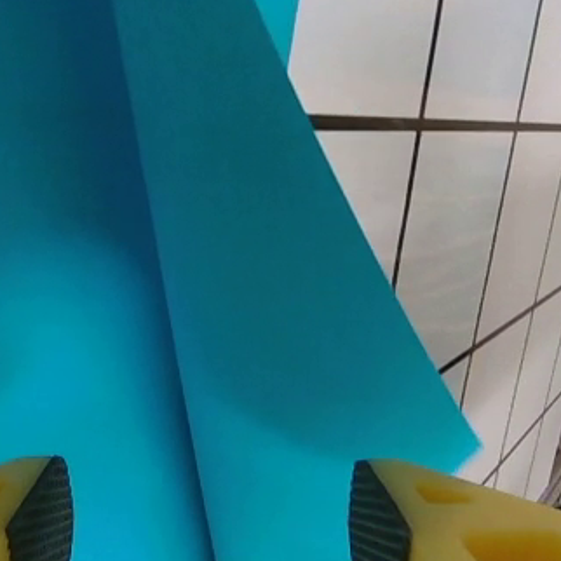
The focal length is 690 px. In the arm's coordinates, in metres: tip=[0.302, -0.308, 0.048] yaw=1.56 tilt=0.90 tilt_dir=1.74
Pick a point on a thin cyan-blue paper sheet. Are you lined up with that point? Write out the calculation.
Thin cyan-blue paper sheet: at (4, 314)
Spot straight below the gripper: (37, 398)
Error right in the picture ≈ -0.005 m
Error up in the picture ≈ 0.017 m
Picture right, in the arm's axes = (cos(yaw), sin(yaw)) = (cos(1.56), sin(1.56)) = (0.011, 1.000)
Picture up, in the arm's axes = (-sin(yaw), cos(yaw)) = (-1.000, 0.011)
Move = error right × picture right + error up × picture up = -0.005 × (0.011, 1.000) + 0.017 × (-1.000, 0.011) = (-0.017, -0.005) m
Goal = tip + move = (0.302, -0.308) + (-0.017, -0.005) = (0.285, -0.313) m
Length of the move = √((-0.017)² + (-0.005)²) = 0.018 m
Lined up (within 0.02 m)? 0.018 < 0.02, so yes
